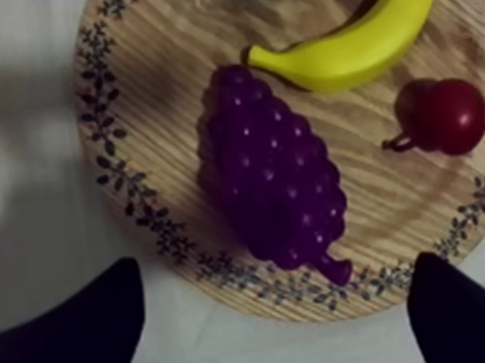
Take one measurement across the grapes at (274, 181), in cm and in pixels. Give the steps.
Real size ~ 6.8 cm
Opposite edges: (225, 218), (325, 145)
Size in the image = sqrt((325 - 225)**2 + (218 - 145)**2) = 124 px
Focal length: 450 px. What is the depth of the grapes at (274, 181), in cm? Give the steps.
Distance from the camera = focal length * real size / size in the image = 450 * 6.8 / 124 = 24.7 cm
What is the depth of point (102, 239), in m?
0.270
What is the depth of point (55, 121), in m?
0.258
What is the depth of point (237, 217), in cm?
24.4
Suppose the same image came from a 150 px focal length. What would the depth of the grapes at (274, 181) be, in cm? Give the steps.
Distance from the camera = focal length * real size / size in the image = 150 * 6.8 / 124 = 8.2 cm
